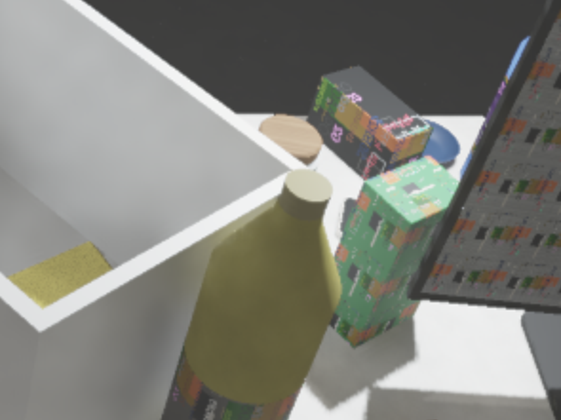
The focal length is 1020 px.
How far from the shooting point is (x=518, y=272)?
89.1 cm

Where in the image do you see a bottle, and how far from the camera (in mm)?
(246,358), 655 mm

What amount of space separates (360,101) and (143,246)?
0.34 meters

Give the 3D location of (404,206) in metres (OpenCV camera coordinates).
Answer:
(0.106, -0.003, 0.872)

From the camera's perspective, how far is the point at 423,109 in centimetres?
287.4

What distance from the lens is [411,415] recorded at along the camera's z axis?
917 millimetres

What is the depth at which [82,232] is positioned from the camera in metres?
0.98

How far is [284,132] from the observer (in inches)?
38.79

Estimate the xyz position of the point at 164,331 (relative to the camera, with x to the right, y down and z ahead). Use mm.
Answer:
(-82, 86, 739)

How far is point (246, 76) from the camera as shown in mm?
2757

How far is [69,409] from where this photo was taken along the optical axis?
27.33 inches

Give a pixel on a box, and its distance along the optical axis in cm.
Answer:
[366, 124], 113.3 cm

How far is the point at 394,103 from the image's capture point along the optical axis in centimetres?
115.9
